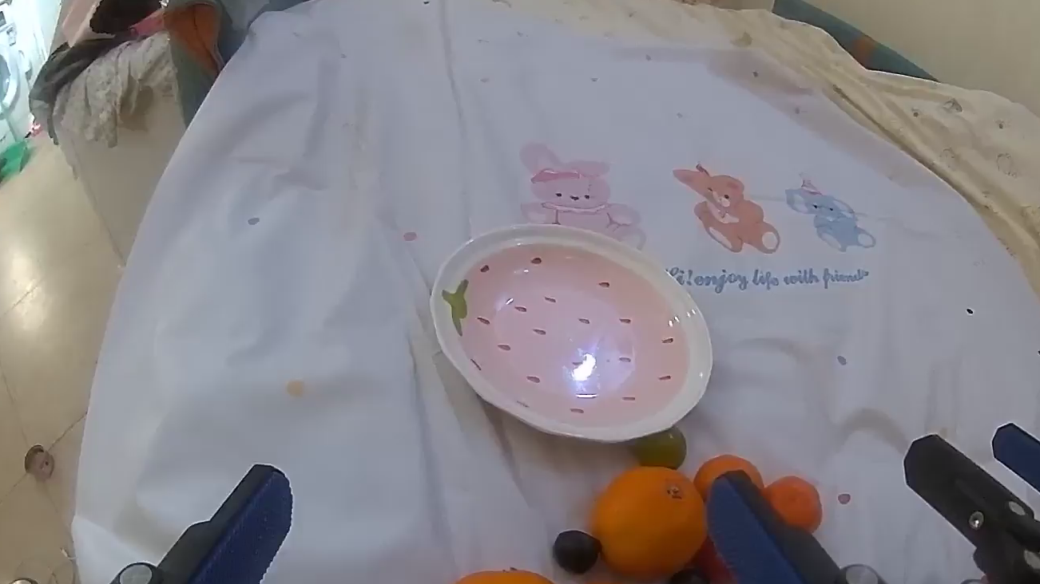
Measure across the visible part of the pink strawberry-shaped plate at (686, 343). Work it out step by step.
Physical size ≈ 19.7 cm
Edges: (442, 265), (700, 398)
Size in the image = √((700 − 442)² + (398 − 265)²) = 290 px
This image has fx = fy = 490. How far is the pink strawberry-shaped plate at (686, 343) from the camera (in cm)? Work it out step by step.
Distance from the camera = focal length × physical size ÷ size in the image = 490 × 19.7 ÷ 290 = 33.3 cm
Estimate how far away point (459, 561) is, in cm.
22.6
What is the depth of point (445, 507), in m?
0.243
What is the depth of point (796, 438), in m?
0.299
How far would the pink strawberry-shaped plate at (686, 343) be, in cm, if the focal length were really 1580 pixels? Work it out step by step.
Distance from the camera = focal length × physical size ÷ size in the image = 1580 × 19.7 ÷ 290 = 107.3 cm
